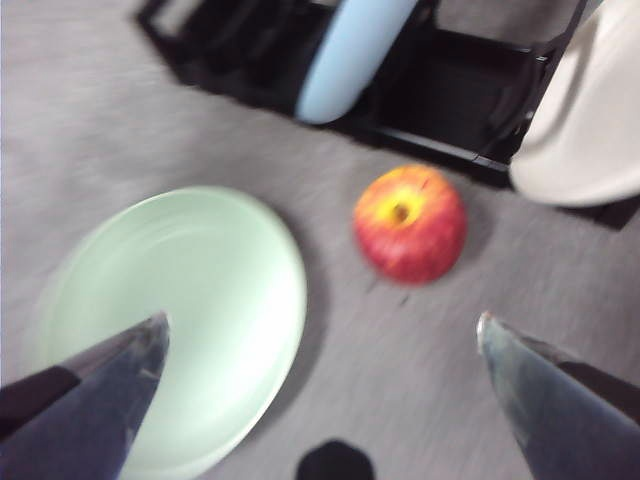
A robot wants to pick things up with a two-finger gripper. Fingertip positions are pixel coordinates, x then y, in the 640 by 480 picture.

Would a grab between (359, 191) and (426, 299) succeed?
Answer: Yes

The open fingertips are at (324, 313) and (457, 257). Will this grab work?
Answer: No

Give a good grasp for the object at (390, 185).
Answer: [[341, 240], [481, 223]]

